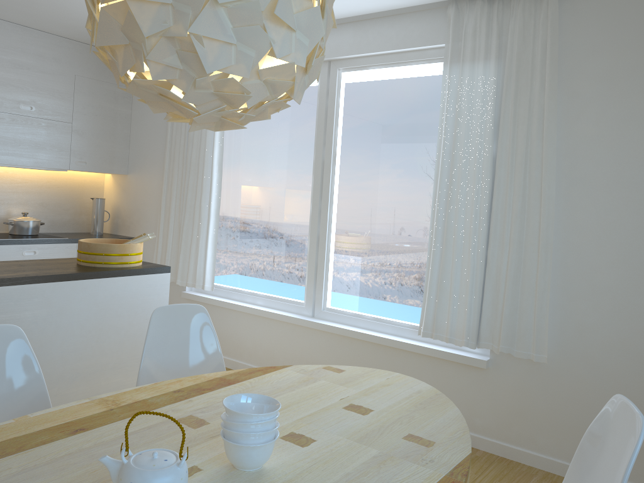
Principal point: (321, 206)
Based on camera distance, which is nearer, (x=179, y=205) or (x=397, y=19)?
(x=397, y=19)

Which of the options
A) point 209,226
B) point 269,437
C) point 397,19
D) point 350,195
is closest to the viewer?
point 269,437

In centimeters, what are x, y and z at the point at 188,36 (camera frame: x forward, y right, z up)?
(119, -29, 36)

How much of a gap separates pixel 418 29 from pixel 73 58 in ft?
10.3

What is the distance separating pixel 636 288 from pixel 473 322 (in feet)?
2.84

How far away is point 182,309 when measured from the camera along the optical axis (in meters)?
2.58

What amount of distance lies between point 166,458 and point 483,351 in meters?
2.57

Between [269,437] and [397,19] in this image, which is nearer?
[269,437]

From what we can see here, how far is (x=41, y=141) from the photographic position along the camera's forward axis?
4.77 metres

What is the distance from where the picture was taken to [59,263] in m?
3.27

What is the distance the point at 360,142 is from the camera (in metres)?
4.00

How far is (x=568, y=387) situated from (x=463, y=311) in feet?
2.23

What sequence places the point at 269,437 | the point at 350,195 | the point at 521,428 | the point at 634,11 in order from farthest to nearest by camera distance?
1. the point at 350,195
2. the point at 521,428
3. the point at 634,11
4. the point at 269,437

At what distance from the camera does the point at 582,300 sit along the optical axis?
119 inches

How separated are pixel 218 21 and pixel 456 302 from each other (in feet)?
8.40

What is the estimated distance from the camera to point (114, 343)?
10.4 ft

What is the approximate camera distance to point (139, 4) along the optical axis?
3.88 feet

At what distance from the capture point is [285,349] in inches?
167

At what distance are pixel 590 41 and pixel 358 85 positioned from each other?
155 cm

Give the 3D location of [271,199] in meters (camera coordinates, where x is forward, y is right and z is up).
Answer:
(4.48, -0.41, 0.05)

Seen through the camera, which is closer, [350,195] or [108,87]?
[350,195]

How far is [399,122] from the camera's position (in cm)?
382

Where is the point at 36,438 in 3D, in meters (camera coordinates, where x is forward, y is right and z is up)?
(1.51, -0.77, -0.63)
